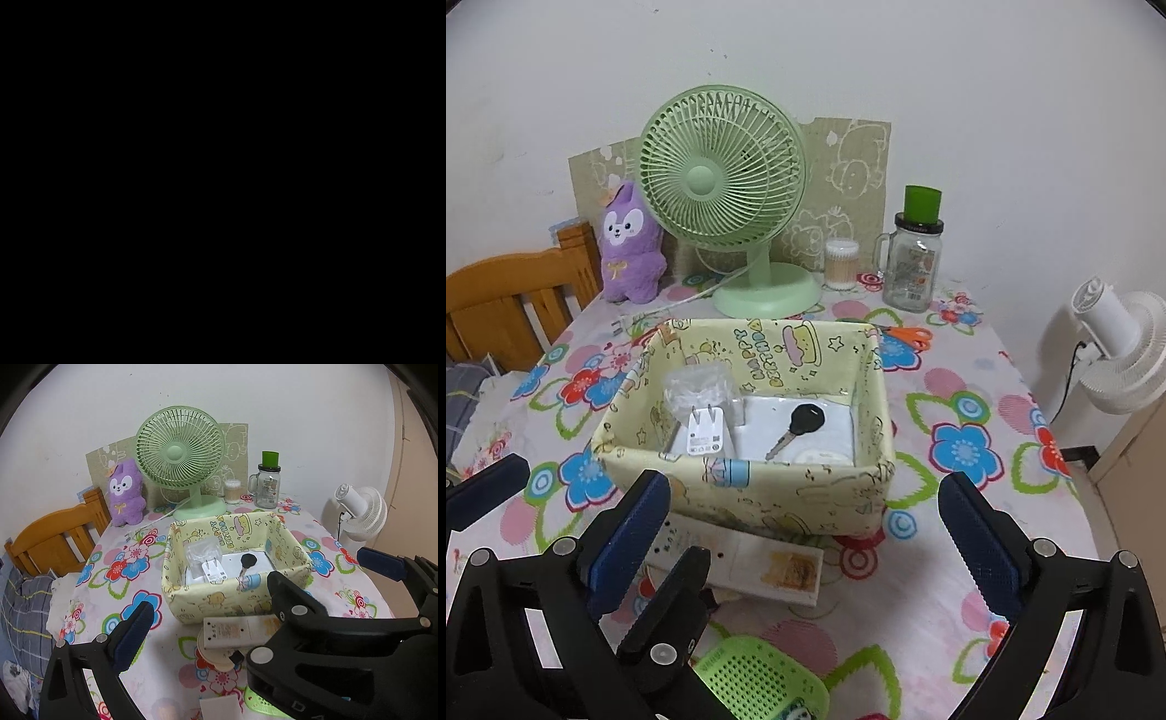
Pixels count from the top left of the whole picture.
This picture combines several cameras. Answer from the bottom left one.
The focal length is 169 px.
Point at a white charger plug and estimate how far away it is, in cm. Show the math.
Location: (215, 572)
Endpoints: (204, 576), (222, 567)
Span in pixels = √((222 - 204)² + (576 - 567)²) = 20 px
Actual span ≈ 3.1 cm
Distance from the camera = focal length · actual span / span in pixels = 169 · 3.1 / 20 = 26.2 cm
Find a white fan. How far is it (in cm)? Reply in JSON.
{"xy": [361, 514], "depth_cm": 54.7}
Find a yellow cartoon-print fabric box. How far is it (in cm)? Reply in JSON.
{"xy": [235, 599], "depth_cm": 20.5}
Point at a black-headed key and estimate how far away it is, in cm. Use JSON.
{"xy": [247, 561], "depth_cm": 33.0}
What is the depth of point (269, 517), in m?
0.31
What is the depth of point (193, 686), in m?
0.17
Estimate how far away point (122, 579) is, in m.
0.32
